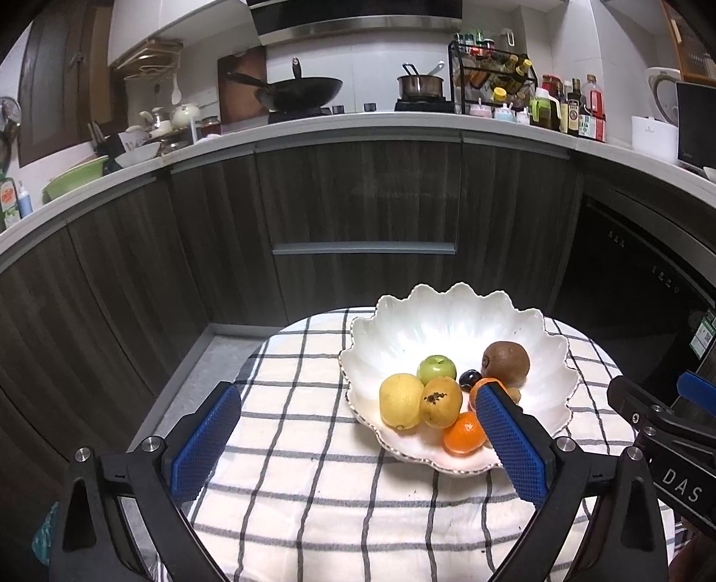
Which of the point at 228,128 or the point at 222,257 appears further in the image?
the point at 228,128

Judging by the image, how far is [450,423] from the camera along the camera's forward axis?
0.238 metres

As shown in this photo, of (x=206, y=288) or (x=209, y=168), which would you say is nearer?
(x=209, y=168)

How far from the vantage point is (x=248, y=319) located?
1.106 meters

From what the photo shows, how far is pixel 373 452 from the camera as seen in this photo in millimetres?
276

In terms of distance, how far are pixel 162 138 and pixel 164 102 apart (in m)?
0.226

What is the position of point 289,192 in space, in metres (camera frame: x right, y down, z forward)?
(-0.206, -0.297, 0.813)

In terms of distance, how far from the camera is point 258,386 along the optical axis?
36.1 centimetres

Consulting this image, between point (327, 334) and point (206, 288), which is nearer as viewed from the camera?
point (327, 334)

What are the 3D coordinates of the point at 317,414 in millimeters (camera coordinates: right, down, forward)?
(-49, 149, 323)

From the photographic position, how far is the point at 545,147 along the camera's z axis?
625 mm

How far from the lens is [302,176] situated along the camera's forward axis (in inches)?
30.78

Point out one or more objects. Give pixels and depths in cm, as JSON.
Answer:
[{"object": "spice rack", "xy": [492, 79], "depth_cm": 84.2}, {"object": "lemon", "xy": [401, 401], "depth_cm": 27.1}, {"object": "green apple", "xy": [436, 368], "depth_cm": 30.9}, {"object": "kiwi", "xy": [506, 361], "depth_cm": 30.3}, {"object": "checked cloth", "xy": [315, 489], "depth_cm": 23.8}, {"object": "yellow pear-like fruit", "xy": [440, 401], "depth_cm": 23.7}]

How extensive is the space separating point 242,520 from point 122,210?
2.889 ft

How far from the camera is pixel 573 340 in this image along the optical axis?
0.381 m

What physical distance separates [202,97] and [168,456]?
1.661m

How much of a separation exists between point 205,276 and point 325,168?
0.635m

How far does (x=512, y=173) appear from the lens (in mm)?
691
